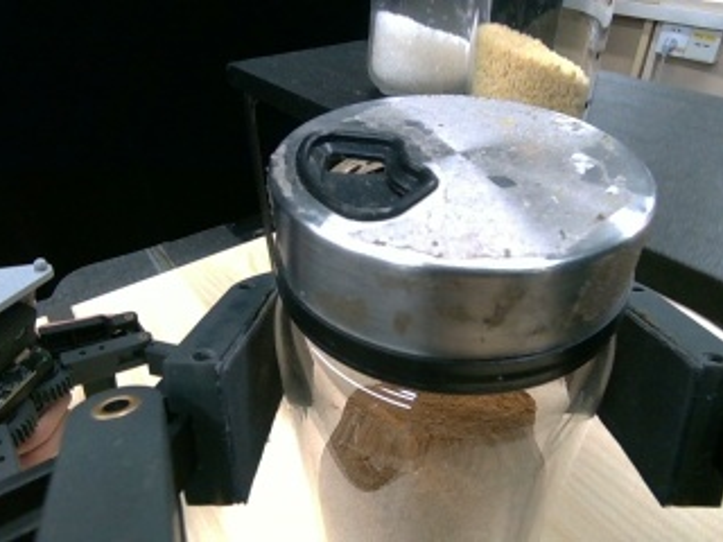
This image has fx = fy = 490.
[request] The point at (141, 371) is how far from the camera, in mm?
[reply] 407
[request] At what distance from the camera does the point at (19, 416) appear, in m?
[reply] 0.258
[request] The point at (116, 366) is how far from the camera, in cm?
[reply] 30.0
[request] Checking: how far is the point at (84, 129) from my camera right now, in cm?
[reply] 115.4
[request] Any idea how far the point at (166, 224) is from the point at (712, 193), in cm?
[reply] 139.1
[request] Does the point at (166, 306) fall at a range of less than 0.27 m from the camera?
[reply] no
